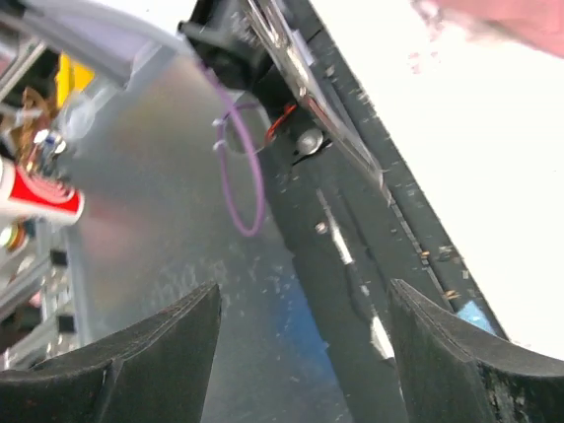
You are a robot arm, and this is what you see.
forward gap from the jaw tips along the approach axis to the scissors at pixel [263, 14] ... 306 mm
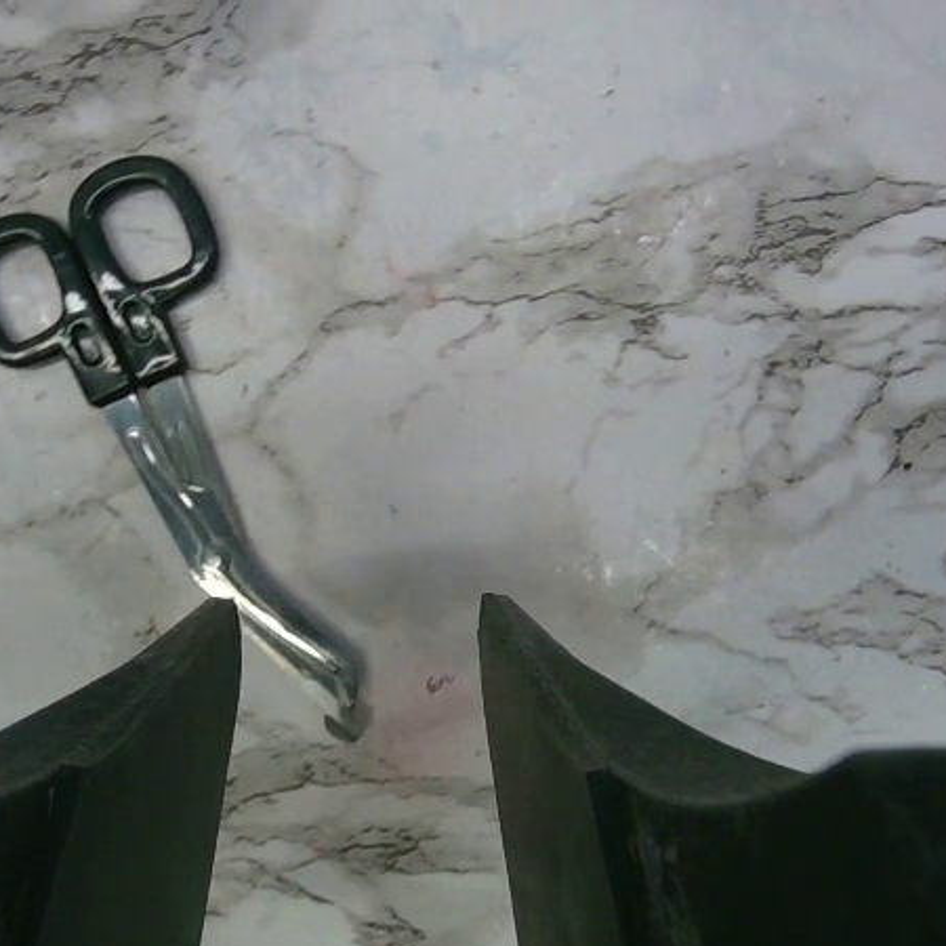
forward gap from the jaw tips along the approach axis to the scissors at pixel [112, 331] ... 73 mm
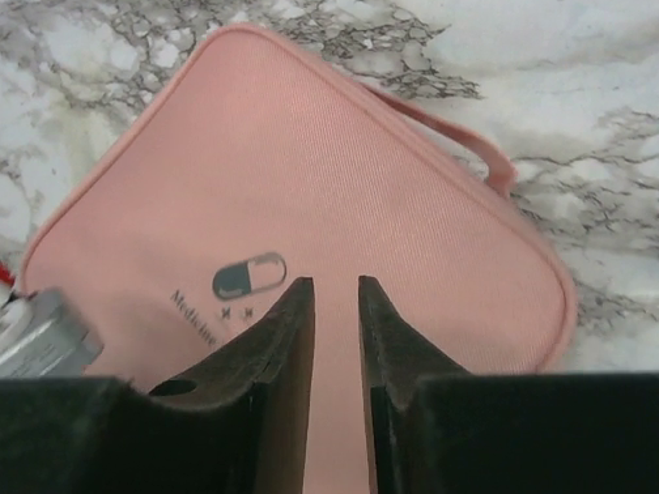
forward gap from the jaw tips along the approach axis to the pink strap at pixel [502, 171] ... 151 mm
